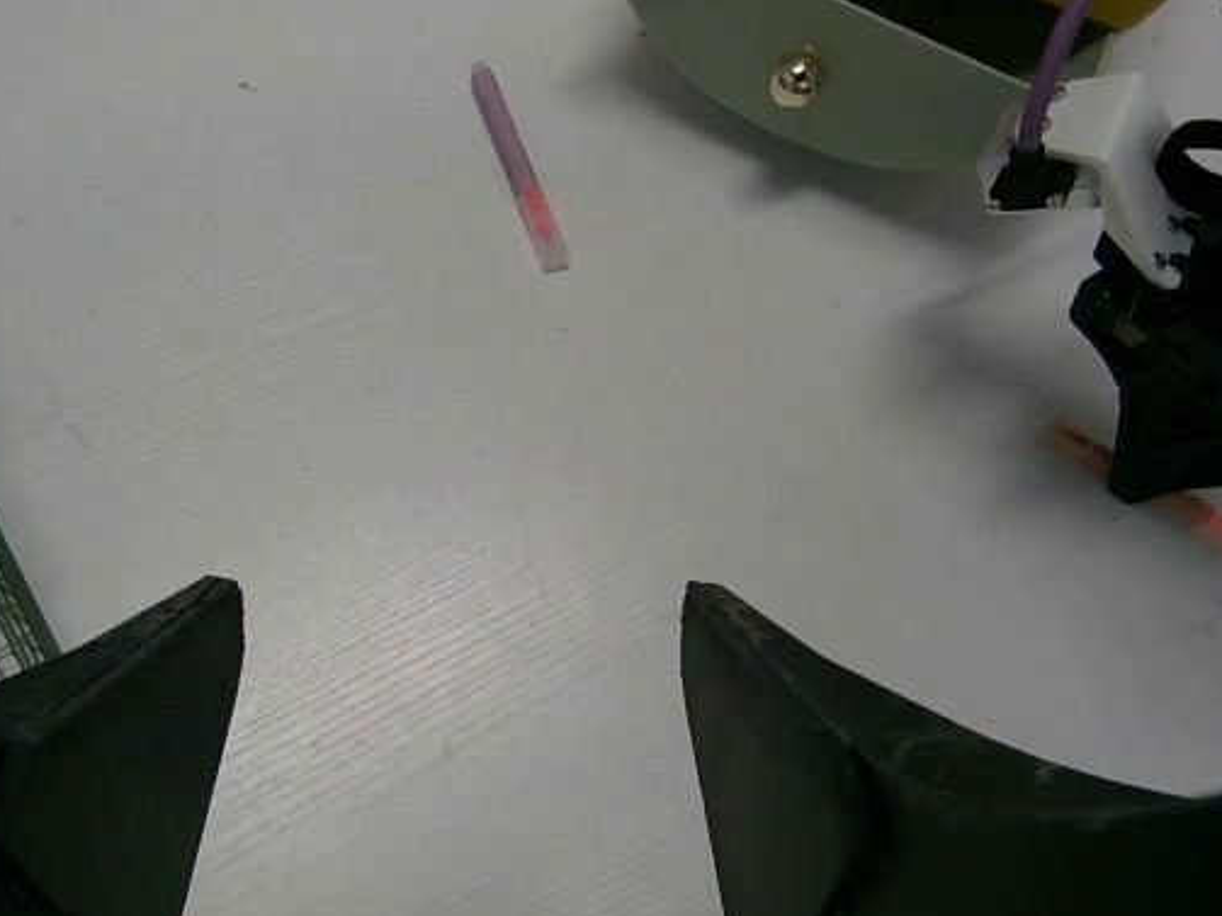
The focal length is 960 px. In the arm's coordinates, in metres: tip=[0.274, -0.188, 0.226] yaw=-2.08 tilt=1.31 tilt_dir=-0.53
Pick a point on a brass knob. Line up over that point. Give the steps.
Brass knob: at (793, 83)
Going straight down, the gripper lands at: (422, 781)
Error right in the picture ≈ 0.145 m
Error up in the picture ≈ 0.281 m
Picture right, in the arm's axes = (cos(yaw), sin(yaw)) = (cos(-2.08), sin(-2.08)) = (-0.487, -0.873)
Picture up, in the arm's axes = (-sin(yaw), cos(yaw)) = (0.873, -0.487)
Move = error right · picture right + error up · picture up = 0.145 · (-0.487, -0.873) + 0.281 · (0.873, -0.487) = (0.175, -0.263) m
Target = tip + move = (0.274, -0.188) + (0.175, -0.263) = (0.449, -0.451) m
Distance to move = √(0.175² + (-0.263)²) = 0.316 m
Lined up before moving (within 0.02 m)? 0.316 ≥ 0.02, so no
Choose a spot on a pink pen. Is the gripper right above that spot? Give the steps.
Pink pen: at (540, 222)
Going straight down, the gripper lands at: (422, 781)
Error right in the picture ≈ 0.044 m
Error up in the picture ≈ 0.249 m
Picture right, in the arm's axes = (cos(yaw), sin(yaw)) = (cos(-2.08), sin(-2.08)) = (-0.487, -0.873)
Picture up, in the arm's axes = (-sin(yaw), cos(yaw)) = (0.873, -0.487)
Move = error right · picture right + error up · picture up = 0.044 · (-0.487, -0.873) + 0.249 · (0.873, -0.487) = (0.196, -0.160) m
Target = tip + move = (0.274, -0.188) + (0.196, -0.160) = (0.470, -0.348) m
Distance to move = √(0.196² + (-0.160)²) = 0.253 m
Lined up (within 0.02 m)? 0.253 ≥ 0.02, so no
